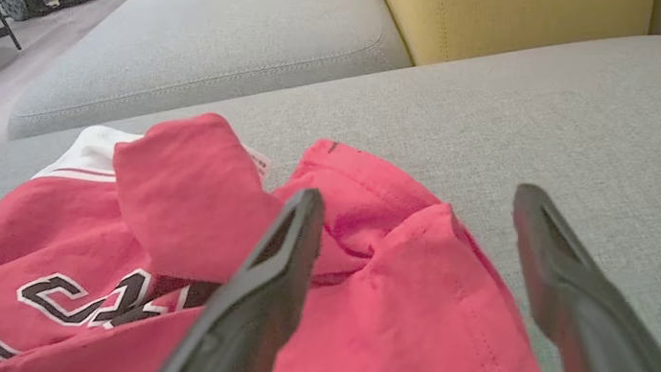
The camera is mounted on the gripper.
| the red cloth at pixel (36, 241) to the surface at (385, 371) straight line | 8.1 in |
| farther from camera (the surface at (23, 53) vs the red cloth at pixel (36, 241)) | The surface at (23, 53) |
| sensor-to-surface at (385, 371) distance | 7.2 in |
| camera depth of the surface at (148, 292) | 9.2 in |
